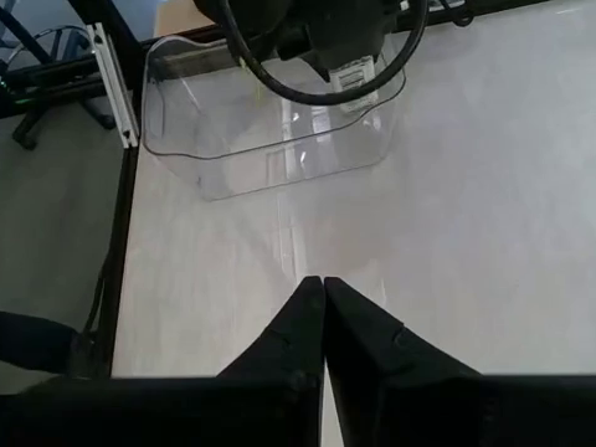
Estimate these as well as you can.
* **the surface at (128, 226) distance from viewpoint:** 0.473 metres.
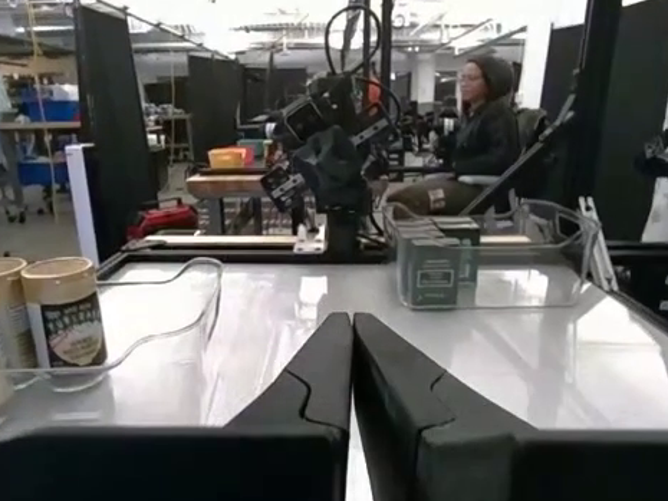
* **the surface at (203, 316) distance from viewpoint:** 0.574 metres.
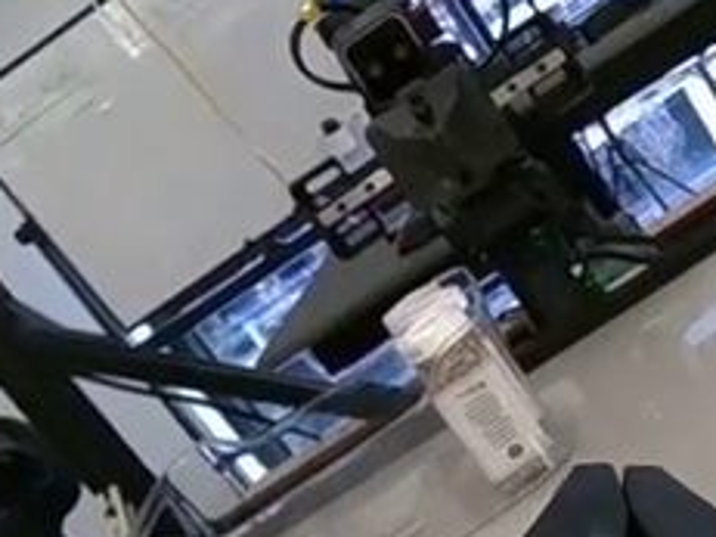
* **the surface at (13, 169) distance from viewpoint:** 3.528 metres.
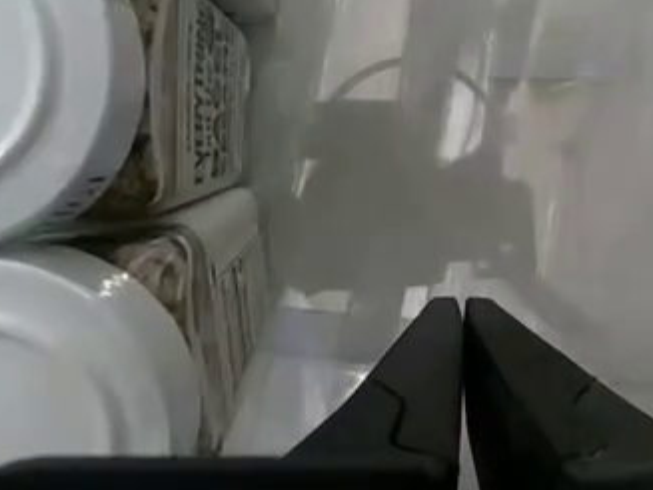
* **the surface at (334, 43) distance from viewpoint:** 0.189 metres.
